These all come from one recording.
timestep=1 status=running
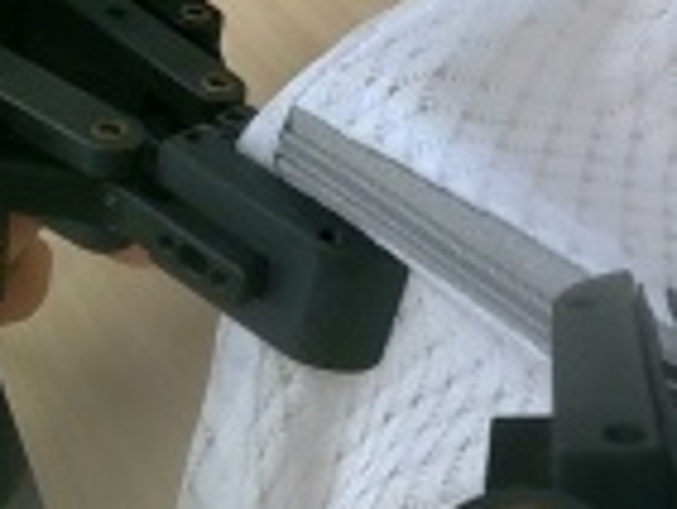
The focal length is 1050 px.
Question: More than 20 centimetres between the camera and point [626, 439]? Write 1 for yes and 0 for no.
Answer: 0

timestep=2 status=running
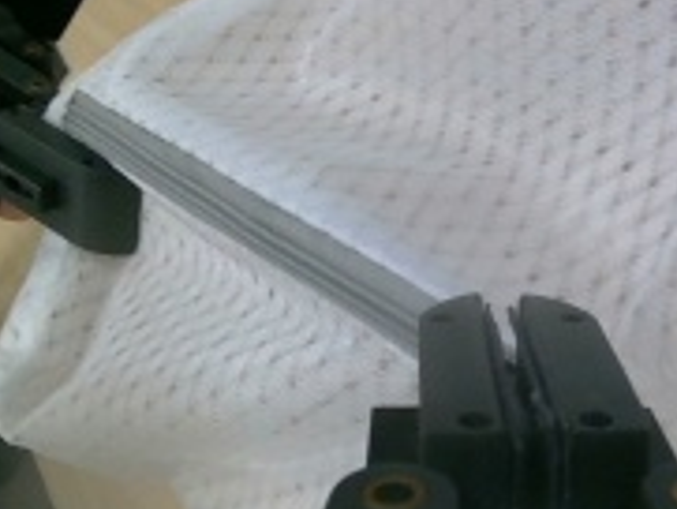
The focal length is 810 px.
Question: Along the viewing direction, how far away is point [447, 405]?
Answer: 7.8 centimetres

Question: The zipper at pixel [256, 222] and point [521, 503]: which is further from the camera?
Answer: the zipper at pixel [256, 222]

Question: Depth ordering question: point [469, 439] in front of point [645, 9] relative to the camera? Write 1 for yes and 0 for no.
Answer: 1

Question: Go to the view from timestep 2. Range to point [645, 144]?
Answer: 16.0 centimetres

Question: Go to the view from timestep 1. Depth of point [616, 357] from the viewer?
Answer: 8.6 centimetres

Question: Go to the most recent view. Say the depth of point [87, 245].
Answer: 17.9 centimetres

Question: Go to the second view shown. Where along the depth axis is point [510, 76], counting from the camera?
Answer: 19.0 centimetres

